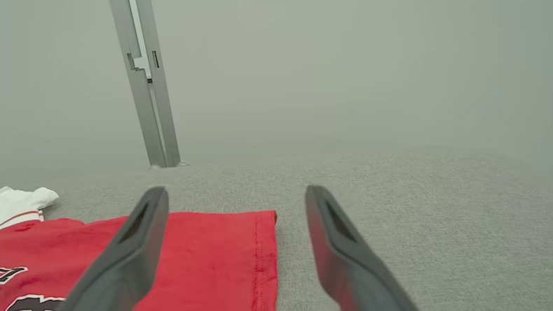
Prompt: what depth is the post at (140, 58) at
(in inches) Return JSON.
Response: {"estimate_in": 28}

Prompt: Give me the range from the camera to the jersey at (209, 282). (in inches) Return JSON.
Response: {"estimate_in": 11}

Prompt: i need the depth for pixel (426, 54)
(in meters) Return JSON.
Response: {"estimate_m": 0.76}

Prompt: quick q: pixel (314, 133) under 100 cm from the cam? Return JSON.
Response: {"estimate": true}

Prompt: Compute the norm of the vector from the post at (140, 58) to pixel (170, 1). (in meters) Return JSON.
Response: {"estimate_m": 0.13}

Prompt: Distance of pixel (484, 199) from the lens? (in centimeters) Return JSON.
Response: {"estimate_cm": 39}

